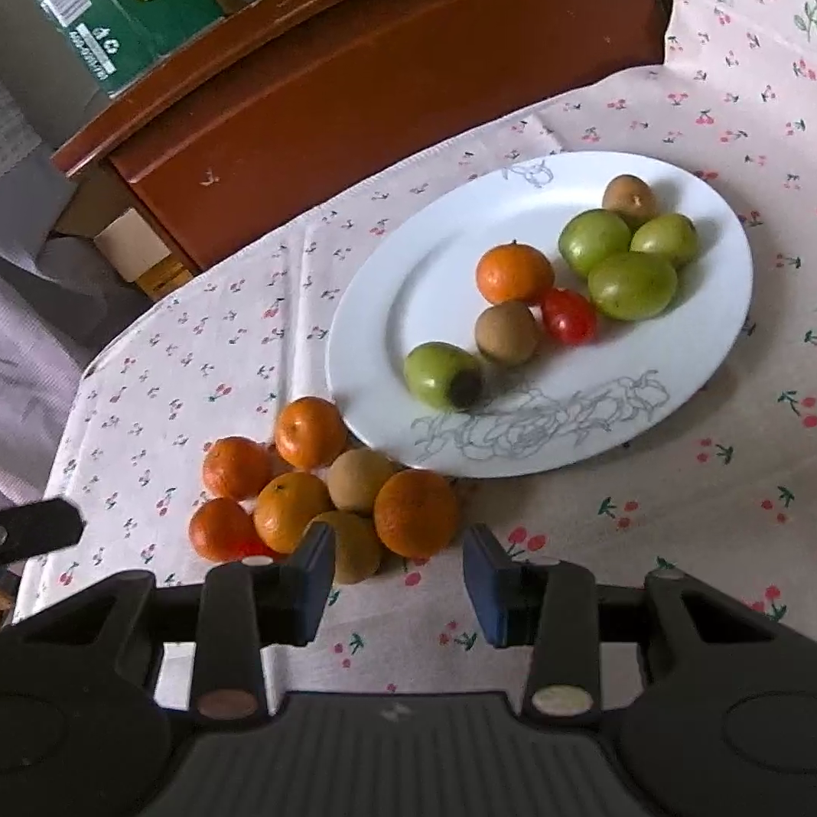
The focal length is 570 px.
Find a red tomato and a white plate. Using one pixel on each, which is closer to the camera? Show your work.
Red tomato: at (569, 316), depth ≈ 21.3 cm
White plate: at (401, 316), depth ≈ 28.6 cm
Compare the depths: 21.3 < 28.6
Answer: red tomato
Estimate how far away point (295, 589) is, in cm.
9.5
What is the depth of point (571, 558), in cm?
17.3
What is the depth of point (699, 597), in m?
0.075
